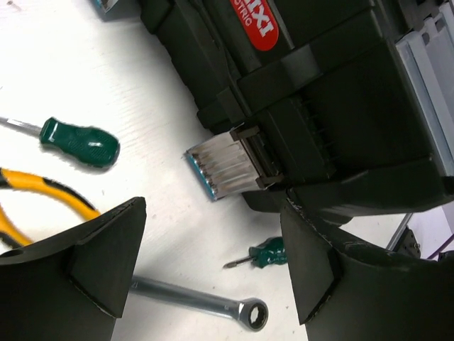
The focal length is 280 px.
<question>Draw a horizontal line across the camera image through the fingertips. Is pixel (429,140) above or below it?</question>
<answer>above</answer>
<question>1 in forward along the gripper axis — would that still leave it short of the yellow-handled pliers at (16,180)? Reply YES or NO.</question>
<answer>YES</answer>
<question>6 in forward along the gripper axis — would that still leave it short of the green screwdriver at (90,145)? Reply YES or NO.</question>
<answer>NO</answer>
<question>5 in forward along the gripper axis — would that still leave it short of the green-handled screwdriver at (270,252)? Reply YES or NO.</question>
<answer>NO</answer>
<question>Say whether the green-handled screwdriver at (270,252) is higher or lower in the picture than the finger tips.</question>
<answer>lower</answer>
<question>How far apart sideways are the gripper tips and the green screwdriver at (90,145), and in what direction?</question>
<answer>left by 0.104 m</answer>
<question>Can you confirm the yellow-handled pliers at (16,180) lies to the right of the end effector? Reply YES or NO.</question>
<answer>NO</answer>
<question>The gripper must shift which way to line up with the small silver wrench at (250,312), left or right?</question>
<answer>right</answer>
